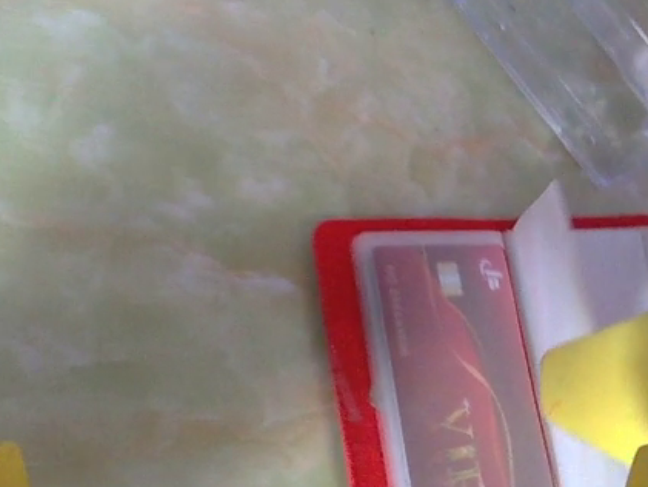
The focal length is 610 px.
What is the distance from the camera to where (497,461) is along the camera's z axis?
0.183 metres

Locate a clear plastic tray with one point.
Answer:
(627,19)

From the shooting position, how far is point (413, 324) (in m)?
0.183

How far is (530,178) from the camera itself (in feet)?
0.780

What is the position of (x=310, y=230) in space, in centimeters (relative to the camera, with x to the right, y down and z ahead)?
(-0.4, -0.4, 19.1)

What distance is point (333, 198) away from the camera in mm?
198

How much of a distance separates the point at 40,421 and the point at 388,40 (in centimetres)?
17.4

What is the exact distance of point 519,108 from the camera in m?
0.247

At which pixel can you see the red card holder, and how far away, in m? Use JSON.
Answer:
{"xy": [345, 389], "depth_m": 0.173}

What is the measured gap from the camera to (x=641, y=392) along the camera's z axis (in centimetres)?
10.7

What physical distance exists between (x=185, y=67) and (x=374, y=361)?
4.26 inches

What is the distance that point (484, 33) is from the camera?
252 mm

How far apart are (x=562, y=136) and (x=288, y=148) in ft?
0.410

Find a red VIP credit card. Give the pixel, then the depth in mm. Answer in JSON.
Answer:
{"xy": [465, 406], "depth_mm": 183}

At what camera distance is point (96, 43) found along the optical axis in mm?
181

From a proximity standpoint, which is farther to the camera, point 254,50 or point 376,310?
point 254,50

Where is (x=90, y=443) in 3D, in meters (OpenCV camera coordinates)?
(-0.058, 0.049, 0.148)

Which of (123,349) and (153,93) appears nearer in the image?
(123,349)

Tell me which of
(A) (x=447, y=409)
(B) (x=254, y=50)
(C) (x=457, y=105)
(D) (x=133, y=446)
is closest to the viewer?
(D) (x=133, y=446)

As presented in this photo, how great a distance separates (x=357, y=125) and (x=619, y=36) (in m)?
0.158
